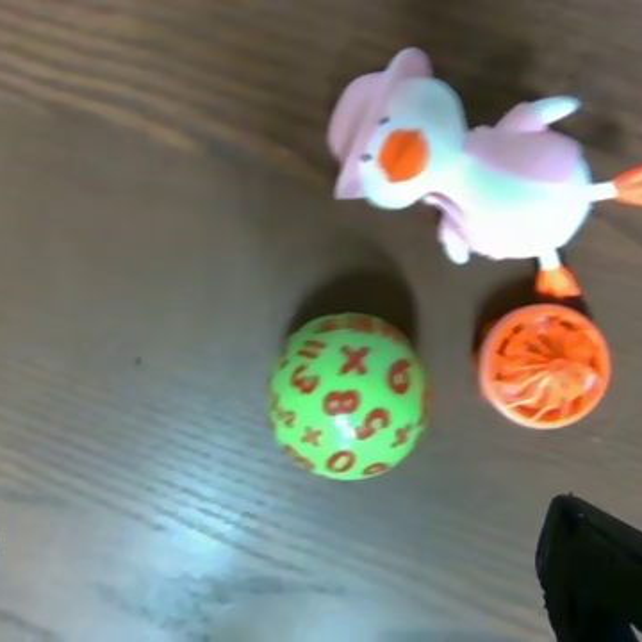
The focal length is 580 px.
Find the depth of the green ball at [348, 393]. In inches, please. 8.1
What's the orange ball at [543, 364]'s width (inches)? 2.0
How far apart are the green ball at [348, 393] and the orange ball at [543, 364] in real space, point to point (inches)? 3.6
